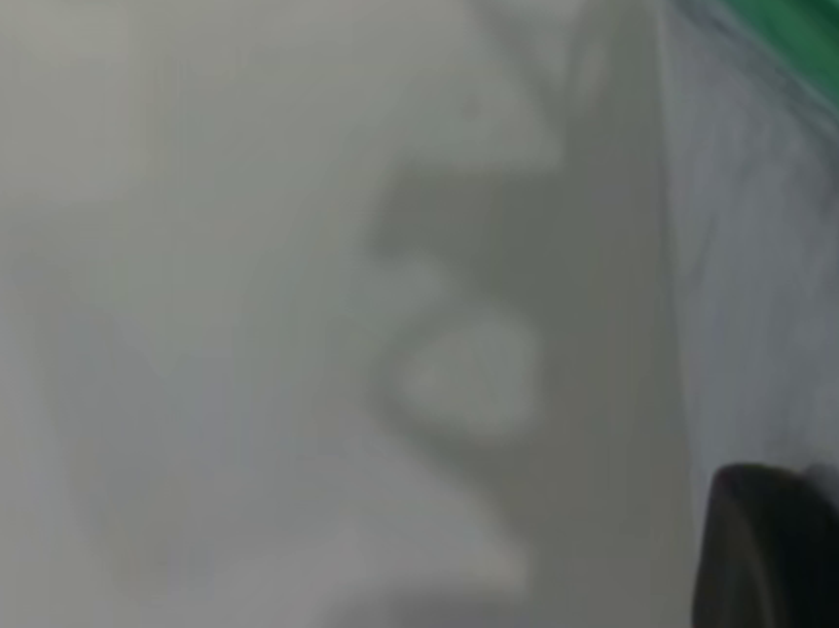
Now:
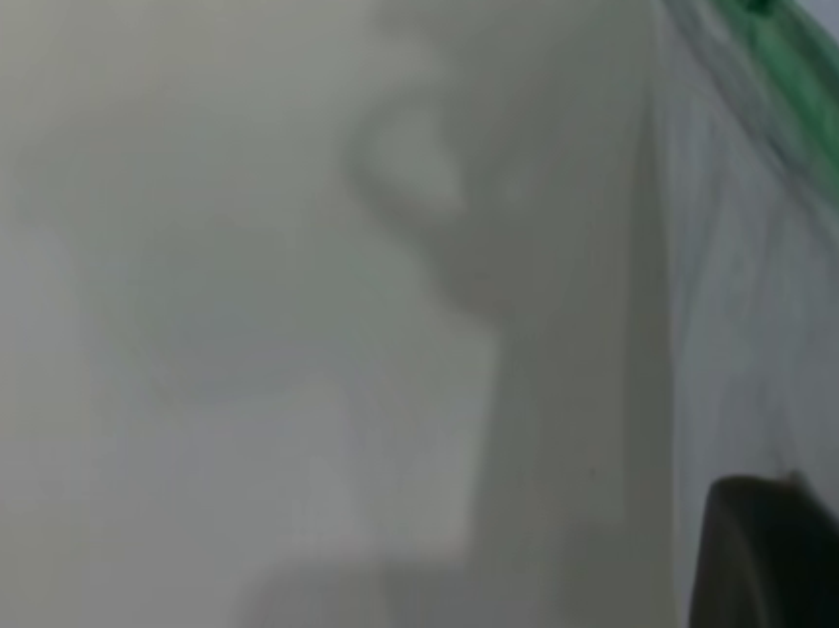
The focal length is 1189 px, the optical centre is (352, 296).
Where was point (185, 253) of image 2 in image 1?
[161, 472]
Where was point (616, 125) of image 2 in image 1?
[606, 270]
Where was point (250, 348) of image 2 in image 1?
[242, 572]
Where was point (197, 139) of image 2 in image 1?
[160, 343]
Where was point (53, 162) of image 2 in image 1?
[9, 390]
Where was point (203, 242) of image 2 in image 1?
[178, 457]
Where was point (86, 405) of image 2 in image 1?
out of view
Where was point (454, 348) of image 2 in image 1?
[465, 543]
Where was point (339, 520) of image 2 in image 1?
out of view
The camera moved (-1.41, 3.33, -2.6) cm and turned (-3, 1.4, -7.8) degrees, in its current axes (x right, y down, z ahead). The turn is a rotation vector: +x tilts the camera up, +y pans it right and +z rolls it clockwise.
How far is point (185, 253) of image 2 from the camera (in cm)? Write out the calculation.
Same point in image 1: (161, 472)
Lens distortion: small
With the camera's turn undone = (161, 472) rotated by (3, -1.4, 7.8) degrees = (114, 380)
Shift in y = 380 - 253 = 127 px
Pixels from centre = 380 - 296 = 84 px
Depth = (focal length * move down - pixels from centre * move ahead) / shift = (1189 * 3.33 - 84 * (-2.6)) / 127 = (3959.37 - (-218.4)) / 127 = 4177.77 / 127 = 32.9 cm
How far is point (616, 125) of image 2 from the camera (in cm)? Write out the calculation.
Same point in image 1: (606, 270)
Lens distortion: small
With the camera's turn undone = (606, 270) rotated by (3, -1.4, 7.8) degrees = (582, 241)
Shift in y = 241 - 125 = 116 px
Pixels from centre = 241 - 296 = -55 px
Depth = (focal length * move down - pixels from centre * move ahead) / shift = (1189 * 3.33 - (-55) * (-2.6)) / 116 = (3959.37 - 143) / 116 = 3816.37 / 116 = 32.9 cm
